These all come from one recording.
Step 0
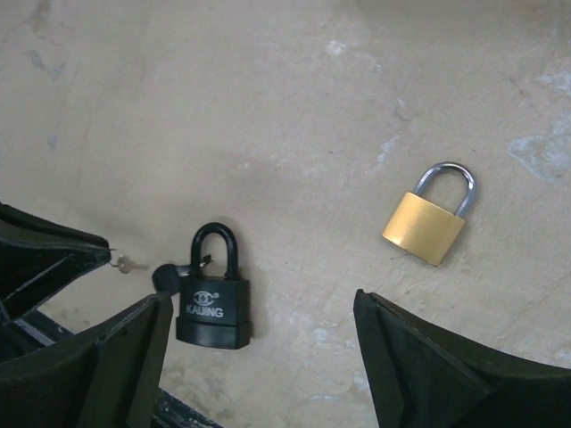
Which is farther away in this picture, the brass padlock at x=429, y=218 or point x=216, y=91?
point x=216, y=91
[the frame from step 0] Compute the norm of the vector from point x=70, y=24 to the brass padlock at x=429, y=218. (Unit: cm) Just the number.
38.1
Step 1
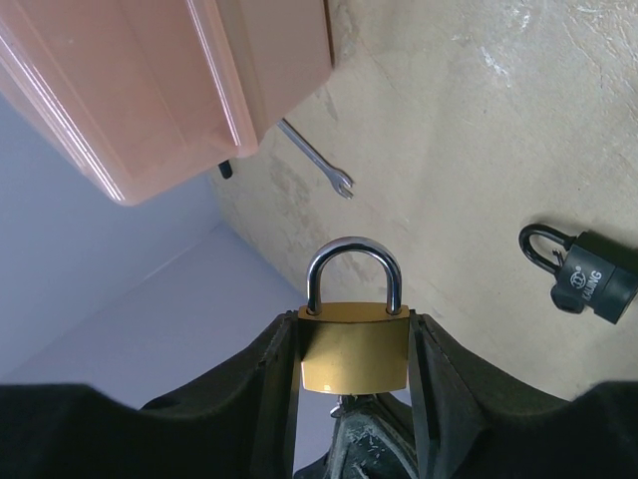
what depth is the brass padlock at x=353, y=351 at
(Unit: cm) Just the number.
14.1
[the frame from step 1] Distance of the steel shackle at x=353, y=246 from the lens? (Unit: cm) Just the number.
13.6
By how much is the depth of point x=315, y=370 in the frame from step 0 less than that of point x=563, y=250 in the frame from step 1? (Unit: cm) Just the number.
4.6
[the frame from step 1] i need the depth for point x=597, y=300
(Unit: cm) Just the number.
28.1
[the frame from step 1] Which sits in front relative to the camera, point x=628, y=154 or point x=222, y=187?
point x=628, y=154
